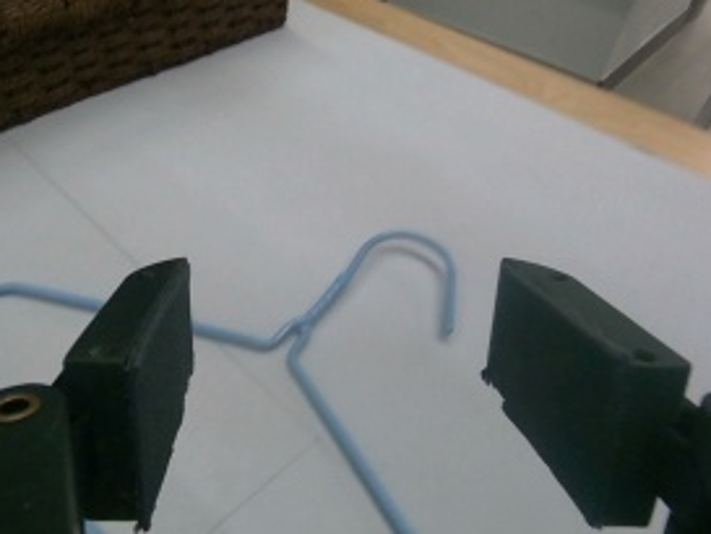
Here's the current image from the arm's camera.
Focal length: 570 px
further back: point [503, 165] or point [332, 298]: Point [503, 165].
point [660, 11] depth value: 1797 mm.
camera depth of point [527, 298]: 95 mm.
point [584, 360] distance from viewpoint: 81 mm.
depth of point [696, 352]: 274 mm.
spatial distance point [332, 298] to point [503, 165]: 160 mm.
